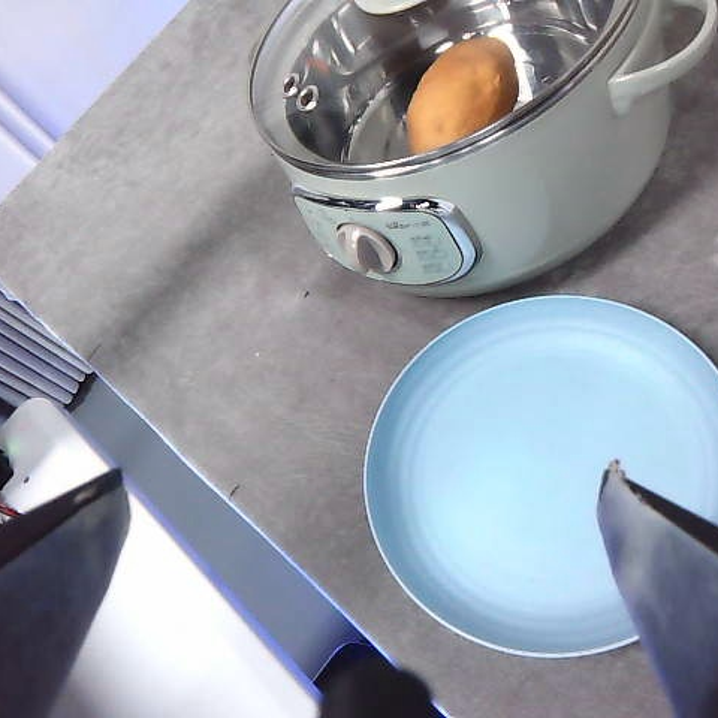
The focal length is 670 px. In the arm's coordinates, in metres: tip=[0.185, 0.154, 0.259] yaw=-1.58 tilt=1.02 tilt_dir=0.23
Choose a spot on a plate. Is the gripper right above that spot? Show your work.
Plate: at (557, 473)
Going straight down, the gripper lands at: (549, 688)
Error right in the picture ≈ 0.022 m
Error up in the picture ≈ 0.104 m
Picture right, in the arm's axes = (cos(yaw), sin(yaw)) = (cos(-1.58), sin(-1.58)) = (-0.009, -1.000)
Picture up, in the arm's axes = (-sin(yaw), cos(yaw)) = (1.000, -0.009)
Move = error right × picture right + error up × picture up = 0.022 × (-0.009, -1.000) + 0.104 × (1.000, -0.009) = (0.104, -0.023) m
Goal = tip + move = (0.185, 0.154) + (0.104, -0.023) = (0.289, 0.131) m
Length of the move = √(0.104² + (-0.023)²) = 0.107 m
Lined up (within 0.02 m)? 0.107 ≥ 0.02, so no
